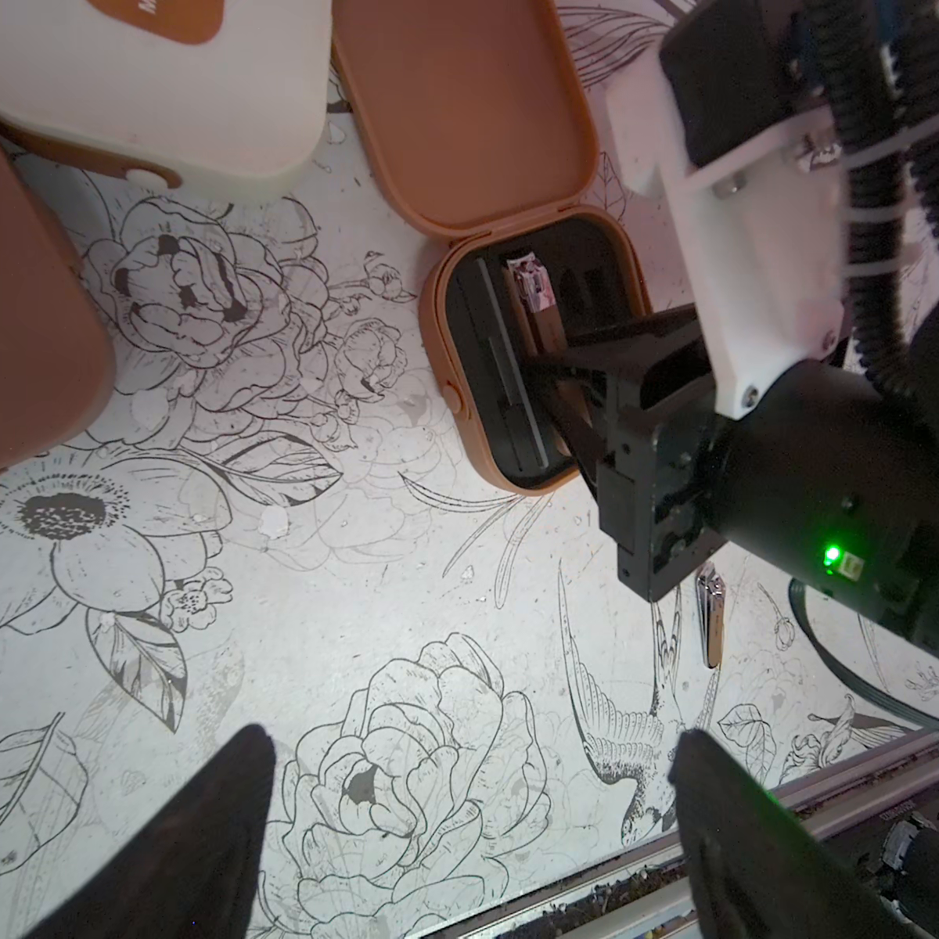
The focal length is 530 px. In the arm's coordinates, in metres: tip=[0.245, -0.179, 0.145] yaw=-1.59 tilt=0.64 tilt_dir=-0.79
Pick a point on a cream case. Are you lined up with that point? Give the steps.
Cream case: pixel (134, 88)
Spot straight below the gripper: (327, 586)
Offset right in the picture ≈ -0.061 m
Offset up in the picture ≈ 0.155 m
Picture right, in the arm's axes = (cos(yaw), sin(yaw)) = (cos(-1.59), sin(-1.59)) = (-0.019, -1.000)
Picture up, in the arm's axes = (-sin(yaw), cos(yaw)) = (1.000, -0.019)
Move = offset right × picture right + offset up × picture up = -0.061 × (-0.019, -1.000) + 0.155 × (1.000, -0.019) = (0.156, 0.058) m
Goal = tip + move = (0.245, -0.179) + (0.156, 0.058) = (0.401, -0.121) m
Length of the move = √(0.156² + 0.058²) = 0.166 m
Lined up (within 0.02 m)? 0.166 ≥ 0.02, so no
